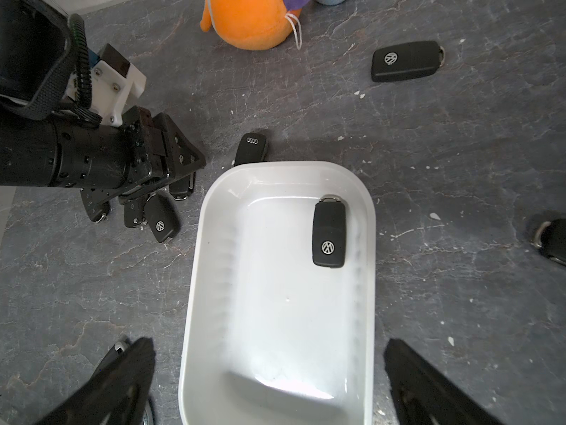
[request] How far from the camera would you say the box at pixel (x=202, y=236) is? No need to be exact.
[reply] Approximately 235 mm.
[request] how far apart the surface at (x=439, y=35) and the Audi key at pixel (x=253, y=149)
No need to be exact.
[reply] Approximately 234 mm.
[request] If I drew a straight line from the box at pixel (x=202, y=236) to the surface at (x=547, y=72), how long would it be? No need to be exact.
[reply] Approximately 358 mm.
[request] At what distance from the camera does the surface at (x=405, y=349) appear? No need to be exact.
[reply] Approximately 85 mm.
